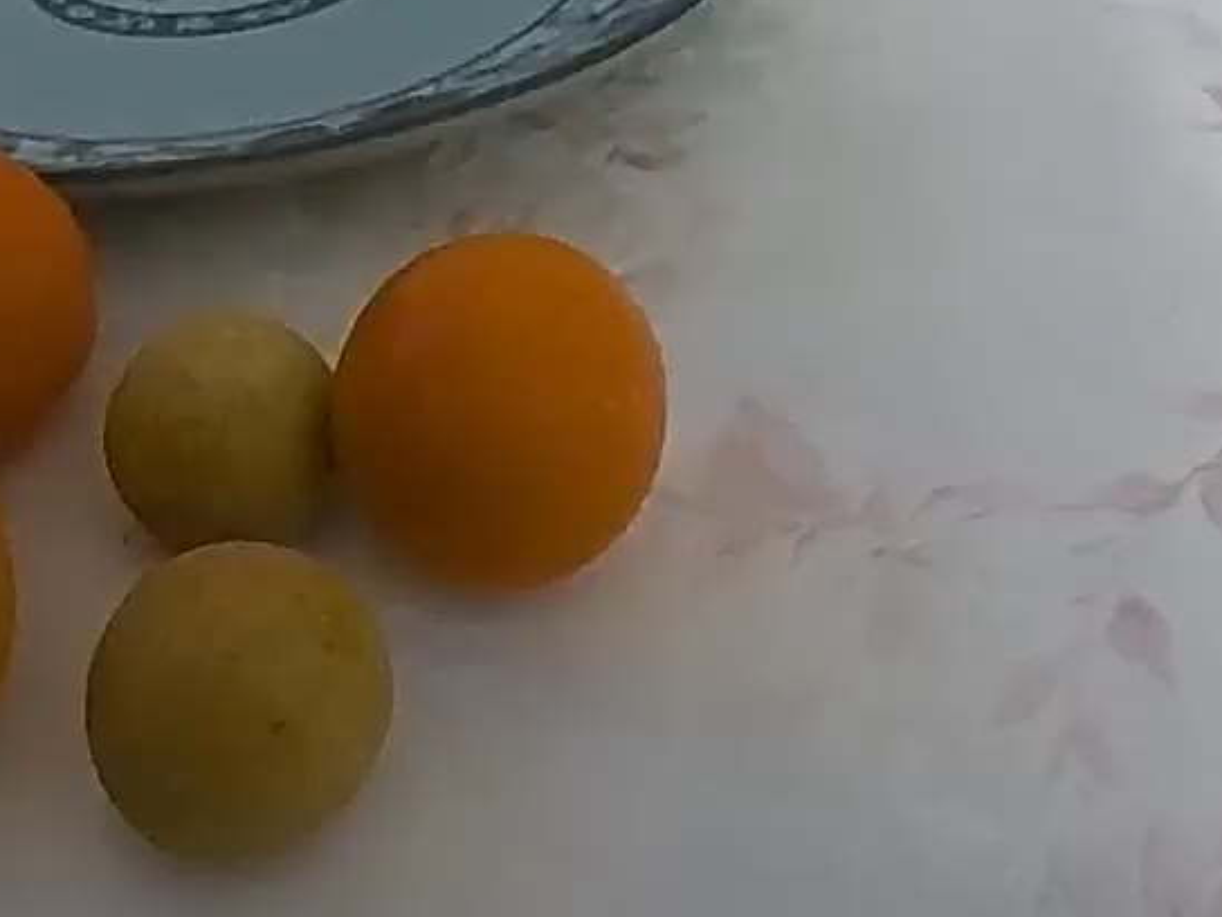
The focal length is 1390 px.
breadth of the orange at column 495, row 421: 3.0 centimeters
object width the yellowish fruit at column 245, row 664: 2.6 centimeters
depth of the orange at column 495, row 421: 11.9 centimeters
